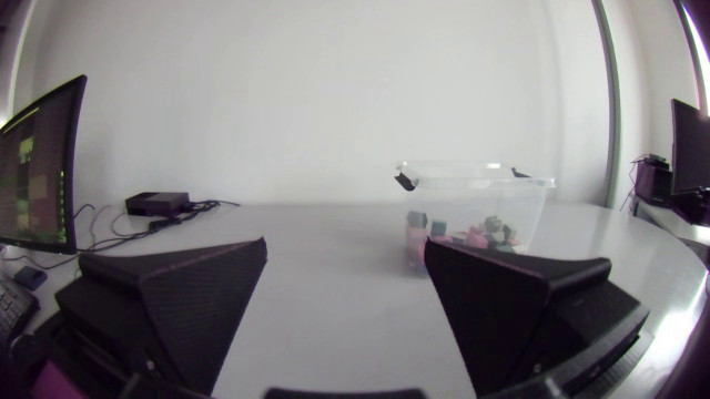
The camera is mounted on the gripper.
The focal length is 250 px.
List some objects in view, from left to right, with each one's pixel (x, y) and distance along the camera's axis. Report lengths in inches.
1. black box: [143, 204], 25.2 in
2. colored block: [439, 227], 14.3 in
3. colored block: [458, 237], 14.6 in
4. colored block: [477, 241], 14.7 in
5. colored block: [493, 224], 14.3 in
6. clear plastic container: [494, 206], 13.7 in

